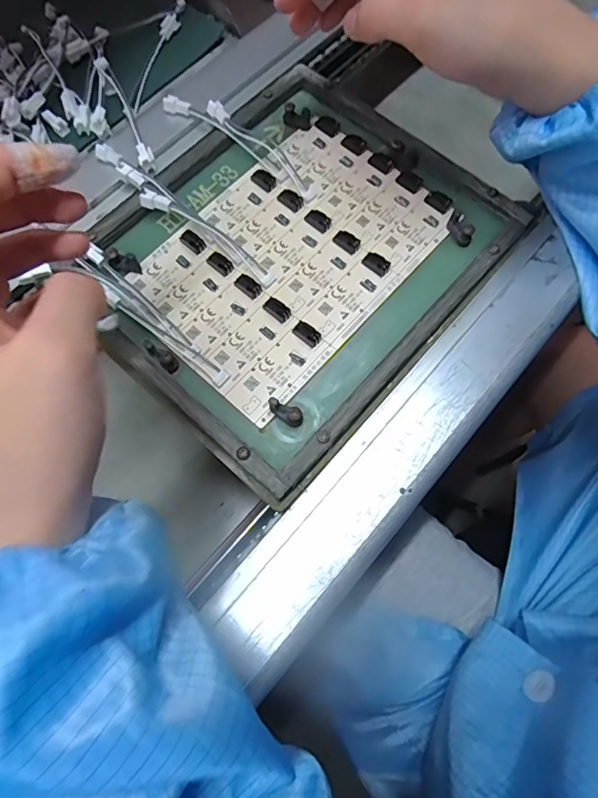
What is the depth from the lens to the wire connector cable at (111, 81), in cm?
32.9
